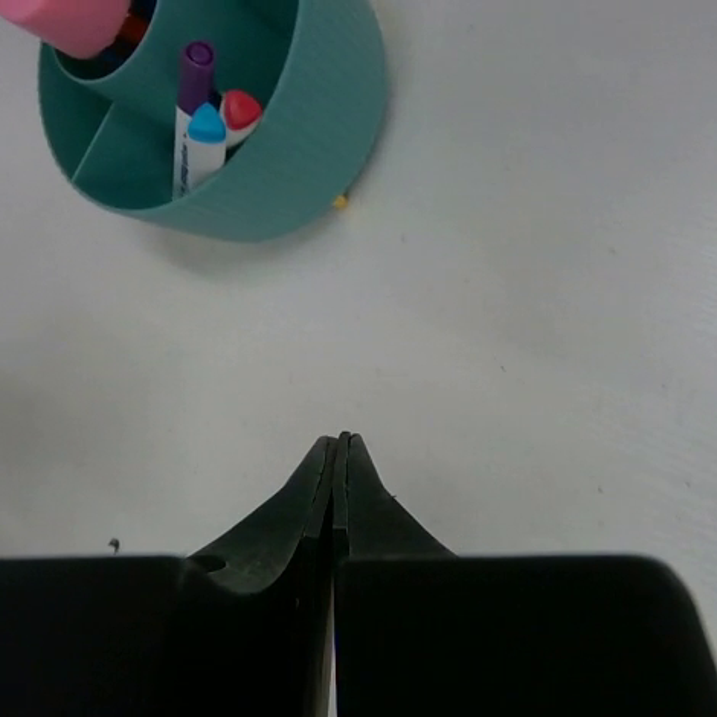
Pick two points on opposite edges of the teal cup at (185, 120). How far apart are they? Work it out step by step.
True size ≈ 15.3 cm
Edges: (43, 120), (382, 120)
Size in pixels = 382 - 43 = 339 px
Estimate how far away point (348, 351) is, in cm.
30.8
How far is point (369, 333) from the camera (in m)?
0.302
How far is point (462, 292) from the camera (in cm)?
28.0
